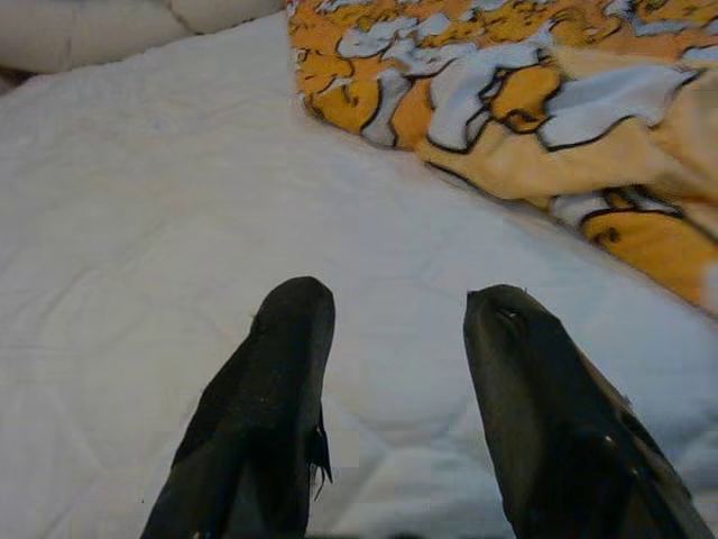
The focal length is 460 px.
Operator: What's the z-distance of the surface at [456, 121] from the camera?
(a) 43.0 cm (b) 24.3 cm
Robot: (a) 43.0 cm
Operator: Need to know the nearer one: the surface at [468, 237] or the surface at [334, 522].
(a) the surface at [334, 522] (b) the surface at [468, 237]
Robot: (a) the surface at [334, 522]
Operator: If you stretched a string from the surface at [257, 60] straight to the surface at [56, 335], how long would it be?
(a) 124.5 cm (b) 64.5 cm
Robot: (b) 64.5 cm
Operator: How far from the surface at [468, 237] is the surface at [456, 121]?
(a) 59.6 cm (b) 12.4 cm (c) 5.6 cm (d) 27.1 cm
Robot: (b) 12.4 cm
Operator: For this image, determine the depth of the surface at [622, 418].
(a) 6.2 cm (b) 9.9 cm
Robot: (a) 6.2 cm
Operator: What is the distance between the camera and the surface at [436, 108]?
(a) 10.0 cm (b) 27.2 cm (c) 44.9 cm (d) 16.5 cm
Robot: (c) 44.9 cm
Operator: Not the pixel distance, the real one: how far is the surface at [622, 418] from the surface at [436, 108]?
(a) 42.9 cm (b) 25.4 cm (c) 15.0 cm (d) 8.8 cm
Robot: (a) 42.9 cm
